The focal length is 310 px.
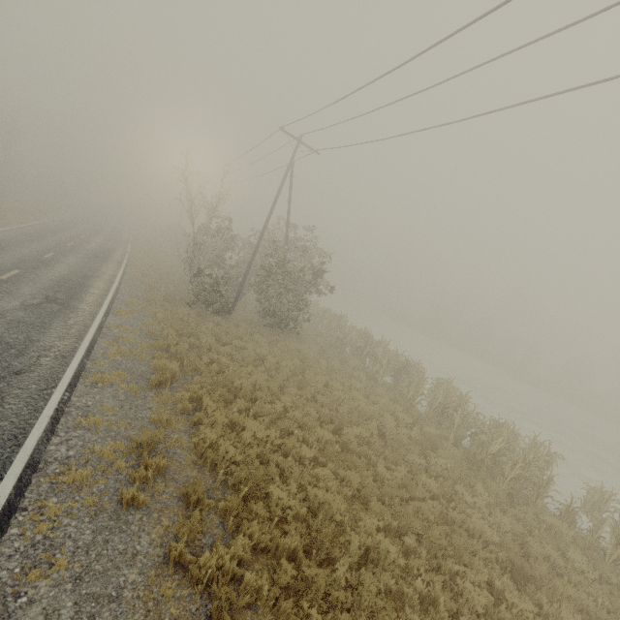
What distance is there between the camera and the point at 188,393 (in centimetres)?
877

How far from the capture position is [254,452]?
24.3 feet

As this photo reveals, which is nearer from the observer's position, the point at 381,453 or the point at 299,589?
the point at 299,589

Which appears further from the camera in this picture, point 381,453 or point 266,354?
point 266,354

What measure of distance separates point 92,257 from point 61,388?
17647 mm

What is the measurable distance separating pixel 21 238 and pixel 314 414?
875 inches

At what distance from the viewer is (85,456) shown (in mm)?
6051

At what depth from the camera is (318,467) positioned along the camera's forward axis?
7.82 metres

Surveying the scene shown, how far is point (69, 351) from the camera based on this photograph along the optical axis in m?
9.15

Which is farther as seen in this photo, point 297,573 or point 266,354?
point 266,354

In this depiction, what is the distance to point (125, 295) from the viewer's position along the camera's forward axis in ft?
54.2

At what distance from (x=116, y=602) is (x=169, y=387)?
581cm

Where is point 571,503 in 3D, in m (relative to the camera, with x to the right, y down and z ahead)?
(7.64, 5.65, 9.07)

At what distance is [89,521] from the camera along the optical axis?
16.1 feet

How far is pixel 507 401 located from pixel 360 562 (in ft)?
78.7

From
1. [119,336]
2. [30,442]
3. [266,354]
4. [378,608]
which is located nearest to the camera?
[378,608]

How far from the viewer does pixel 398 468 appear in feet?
29.8

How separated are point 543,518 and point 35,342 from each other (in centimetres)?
1556

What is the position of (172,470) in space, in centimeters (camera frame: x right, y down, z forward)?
(-286, 334, 646)

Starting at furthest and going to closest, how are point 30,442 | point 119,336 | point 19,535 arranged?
point 119,336 > point 30,442 > point 19,535

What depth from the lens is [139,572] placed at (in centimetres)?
448

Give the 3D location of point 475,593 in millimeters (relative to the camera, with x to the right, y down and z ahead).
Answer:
(3028, 5195, 5684)
